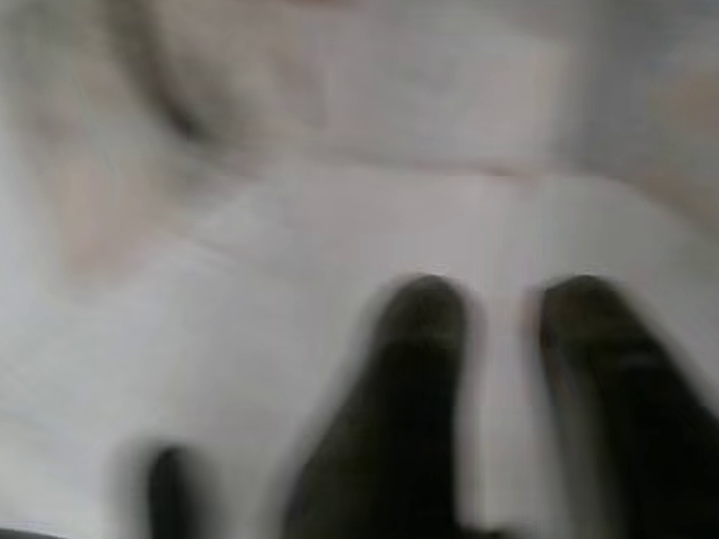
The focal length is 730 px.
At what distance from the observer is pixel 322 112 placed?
685mm

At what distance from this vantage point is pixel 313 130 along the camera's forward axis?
68.4 cm

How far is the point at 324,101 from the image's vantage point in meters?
0.687

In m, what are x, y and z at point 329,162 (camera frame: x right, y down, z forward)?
(-0.027, -0.099, 0.676)

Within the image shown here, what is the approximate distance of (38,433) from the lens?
705 mm

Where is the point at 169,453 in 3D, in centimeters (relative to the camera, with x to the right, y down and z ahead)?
(-14.1, 13.8, 55.2)

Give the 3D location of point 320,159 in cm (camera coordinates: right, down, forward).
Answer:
(-3.6, -10.3, 67.8)

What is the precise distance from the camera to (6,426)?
2.337 feet

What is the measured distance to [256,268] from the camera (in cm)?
67.7

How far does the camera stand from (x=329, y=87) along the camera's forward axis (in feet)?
2.261

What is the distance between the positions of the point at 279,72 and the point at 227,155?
0.310 feet

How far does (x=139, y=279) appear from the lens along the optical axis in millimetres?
701

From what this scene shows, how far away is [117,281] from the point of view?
2.316 ft
